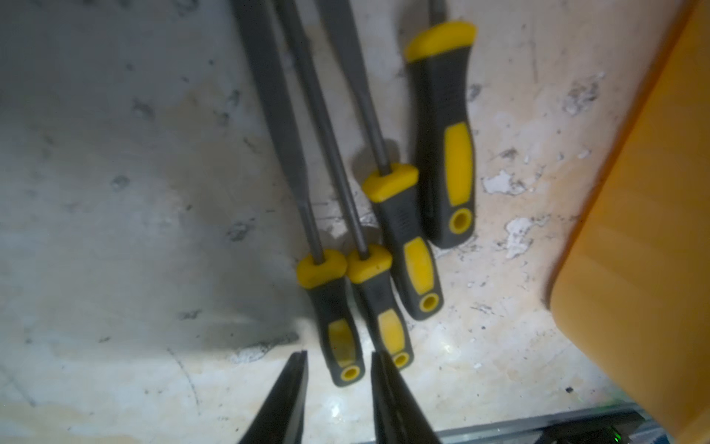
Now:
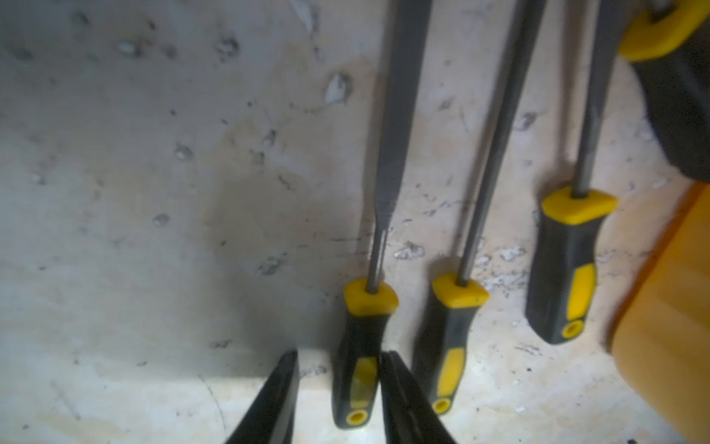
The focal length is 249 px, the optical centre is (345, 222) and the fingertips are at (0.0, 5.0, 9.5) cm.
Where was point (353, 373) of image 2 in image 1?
[329, 337]
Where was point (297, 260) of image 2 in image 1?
[265, 225]
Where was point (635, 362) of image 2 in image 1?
[569, 316]
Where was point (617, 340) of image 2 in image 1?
[554, 297]
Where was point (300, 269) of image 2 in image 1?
[269, 234]
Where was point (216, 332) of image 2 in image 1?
[185, 302]
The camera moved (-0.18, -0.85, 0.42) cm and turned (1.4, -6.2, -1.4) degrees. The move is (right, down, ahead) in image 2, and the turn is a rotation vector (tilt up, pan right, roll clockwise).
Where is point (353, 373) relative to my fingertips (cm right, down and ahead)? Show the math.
Same point in image 1: (329, 337)
Lens distortion: small
With the camera's turn undone = (329, 337) rotated by (-1.4, 6.2, 1.4) degrees = (353, 344)
Parallax in y = 344 - 373 = -29 px
Pixels from centre = 344 - 222 = 122 px
Depth = (focal length × move down - pixels from centre × move ahead) / parallax = (249 × (-0.85) - 122 × 0.42) / (-29) = (-211.65 - 51.24) / (-29) = -262.89 / (-29) = 9.1 cm
Right of the camera ≈ 0.3 cm
Down from the camera ≈ 5.2 cm
From the fingertips = (right, down, depth) - fingertips = (0.3, 5.2, 9.1) - (0.0, 5.0, 9.5) = (0.3, 0.2, -0.4) cm
Between the fingers? yes
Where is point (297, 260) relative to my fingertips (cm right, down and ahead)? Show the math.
Same point in image 1: (265, 225)
Lens distortion: small, but non-square pixels can throw off triangulation
Depth ≈ 7.6 cm
Right of the camera = (x - centre x) × depth / focal length = (297 - 345) × 7.6 / 249 = -1.5 cm
Down from the camera = (y - centre y) × depth / focal length = (260 - 222) × 7.6 / 249 = 1.2 cm
From the fingertips = (right, down, depth) - fingertips = (-1.5, 1.2, 7.6) - (0.0, 5.0, 9.5) = (-1.5, -3.8, -1.9) cm
Between the fingers? no
